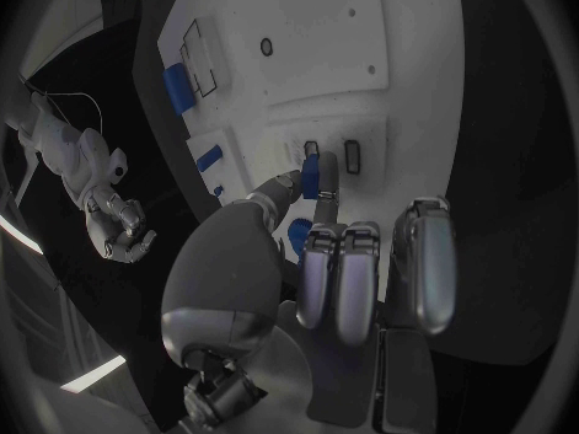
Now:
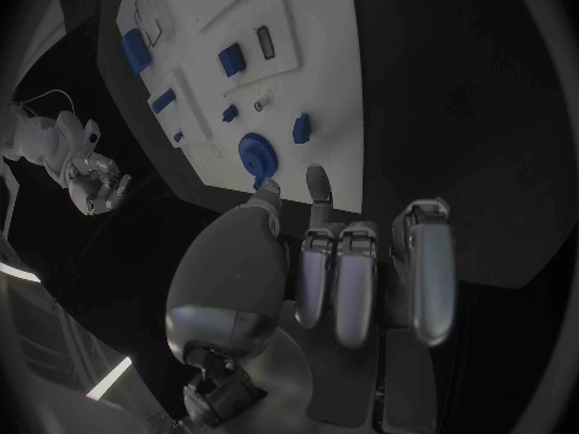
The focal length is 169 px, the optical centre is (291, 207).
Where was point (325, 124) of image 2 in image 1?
[390, 242]
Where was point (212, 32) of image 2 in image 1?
[281, 111]
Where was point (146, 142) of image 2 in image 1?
[178, 170]
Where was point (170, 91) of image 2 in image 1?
[216, 148]
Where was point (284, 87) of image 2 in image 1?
[357, 200]
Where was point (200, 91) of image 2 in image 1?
[254, 161]
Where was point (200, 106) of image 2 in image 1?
[250, 173]
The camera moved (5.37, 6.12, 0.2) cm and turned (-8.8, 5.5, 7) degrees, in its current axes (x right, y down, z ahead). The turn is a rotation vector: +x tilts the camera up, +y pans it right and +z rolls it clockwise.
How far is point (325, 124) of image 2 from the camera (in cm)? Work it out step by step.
In image 1: (390, 242)
Lens distortion: too large to triangulate
Estimated depth ≈ 16.5 cm
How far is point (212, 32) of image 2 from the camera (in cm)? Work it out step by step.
In image 1: (281, 111)
Lens distortion: too large to triangulate
Estimated depth ≈ 13.5 cm
